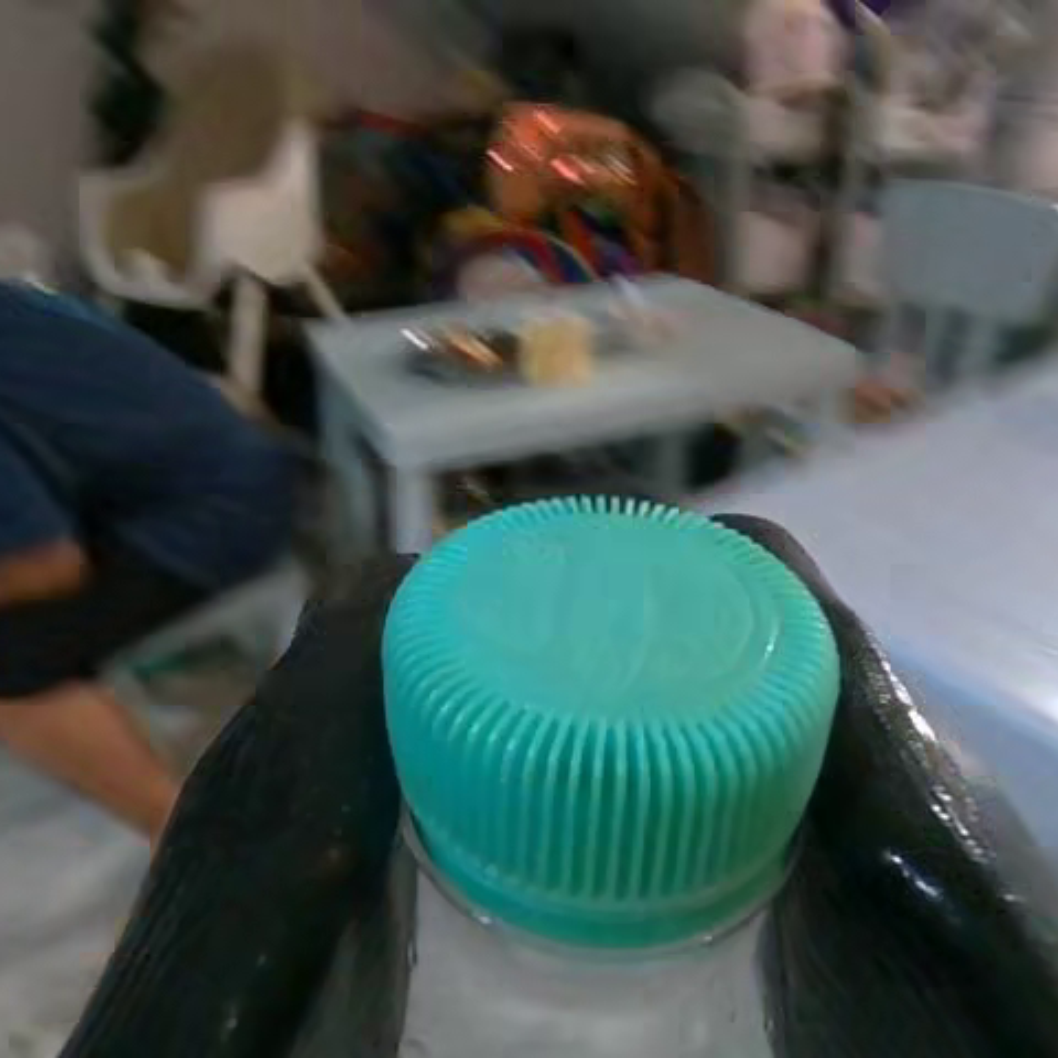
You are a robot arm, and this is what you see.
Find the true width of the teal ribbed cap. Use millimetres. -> 30
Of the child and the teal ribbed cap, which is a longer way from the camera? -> child
